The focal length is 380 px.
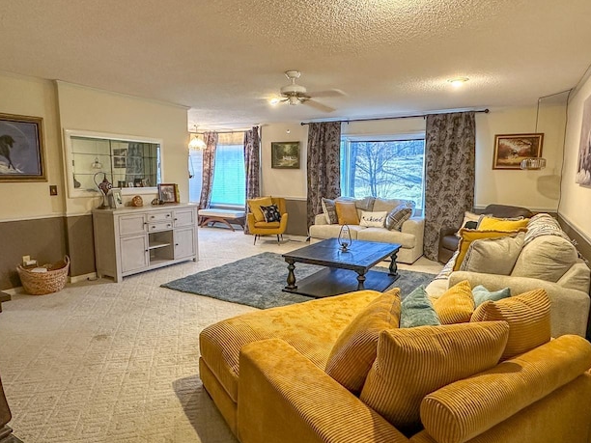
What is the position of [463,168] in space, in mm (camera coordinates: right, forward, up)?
(2490, 5588, 789)

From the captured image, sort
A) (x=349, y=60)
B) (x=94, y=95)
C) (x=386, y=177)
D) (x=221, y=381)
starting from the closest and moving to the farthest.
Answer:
1. (x=221, y=381)
2. (x=349, y=60)
3. (x=94, y=95)
4. (x=386, y=177)

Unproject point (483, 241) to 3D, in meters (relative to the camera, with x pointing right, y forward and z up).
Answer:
(1.41, 2.82, -0.15)

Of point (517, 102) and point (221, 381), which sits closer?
point (221, 381)

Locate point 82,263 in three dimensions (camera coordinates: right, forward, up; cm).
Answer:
(-254, 454, -51)

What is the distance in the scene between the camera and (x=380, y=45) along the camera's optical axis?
112 inches

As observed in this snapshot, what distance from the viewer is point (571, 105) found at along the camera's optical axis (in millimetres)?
4596

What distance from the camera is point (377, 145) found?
6667 mm

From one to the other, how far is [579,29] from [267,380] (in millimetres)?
2905

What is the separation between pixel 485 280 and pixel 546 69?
2.19 meters

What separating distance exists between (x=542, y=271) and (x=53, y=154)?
481 centimetres

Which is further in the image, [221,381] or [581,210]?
[581,210]

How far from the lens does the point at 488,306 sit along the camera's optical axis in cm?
135

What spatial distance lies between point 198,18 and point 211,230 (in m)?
6.23

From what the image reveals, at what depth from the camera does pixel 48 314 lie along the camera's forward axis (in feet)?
11.5

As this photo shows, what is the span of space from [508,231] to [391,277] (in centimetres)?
163

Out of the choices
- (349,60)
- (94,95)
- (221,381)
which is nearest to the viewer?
(221,381)

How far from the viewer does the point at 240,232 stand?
805 cm

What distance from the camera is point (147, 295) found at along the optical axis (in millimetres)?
4035

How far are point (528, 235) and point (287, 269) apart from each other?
289 centimetres

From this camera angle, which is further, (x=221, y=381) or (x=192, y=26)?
(x=192, y=26)

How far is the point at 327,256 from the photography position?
13.3 ft

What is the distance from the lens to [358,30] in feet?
8.31
